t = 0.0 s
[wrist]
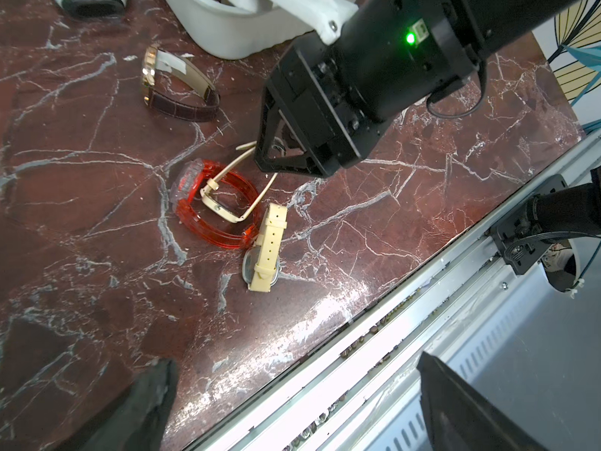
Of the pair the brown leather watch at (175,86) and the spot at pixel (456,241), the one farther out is the spot at pixel (456,241).
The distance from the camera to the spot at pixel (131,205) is 21.0 cm.
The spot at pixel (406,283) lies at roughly 29.2 cm from the camera.
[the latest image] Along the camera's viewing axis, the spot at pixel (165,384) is 8.7 cm out.
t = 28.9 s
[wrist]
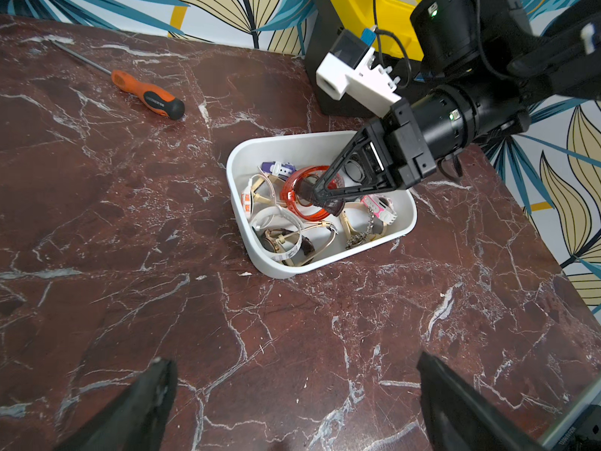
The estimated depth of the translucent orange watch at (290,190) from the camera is 30.5 cm.
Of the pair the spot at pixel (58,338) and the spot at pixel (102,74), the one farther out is the spot at pixel (102,74).
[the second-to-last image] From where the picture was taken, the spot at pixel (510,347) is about 31.7 cm away.
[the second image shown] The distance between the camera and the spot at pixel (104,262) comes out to 25.5 cm.
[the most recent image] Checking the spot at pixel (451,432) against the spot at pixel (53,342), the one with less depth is the spot at pixel (451,432).
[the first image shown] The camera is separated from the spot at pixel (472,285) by 31.9 cm.
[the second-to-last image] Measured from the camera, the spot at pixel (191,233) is 22.2 cm away.
